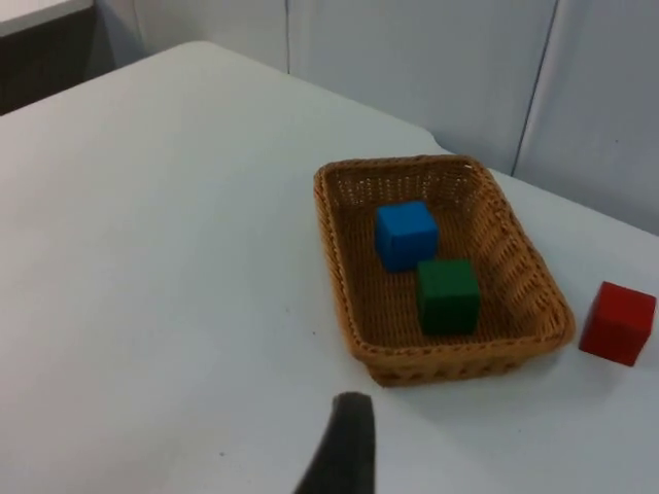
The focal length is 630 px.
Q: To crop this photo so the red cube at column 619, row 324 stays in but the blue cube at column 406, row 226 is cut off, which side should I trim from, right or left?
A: left
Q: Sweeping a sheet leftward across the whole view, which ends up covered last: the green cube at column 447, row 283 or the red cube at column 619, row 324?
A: the green cube
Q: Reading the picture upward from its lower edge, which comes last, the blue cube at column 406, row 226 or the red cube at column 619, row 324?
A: the blue cube
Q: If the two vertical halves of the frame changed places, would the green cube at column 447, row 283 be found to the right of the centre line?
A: no
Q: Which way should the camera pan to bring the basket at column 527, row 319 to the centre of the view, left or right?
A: right
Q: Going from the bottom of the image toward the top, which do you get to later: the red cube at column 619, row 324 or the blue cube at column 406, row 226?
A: the blue cube
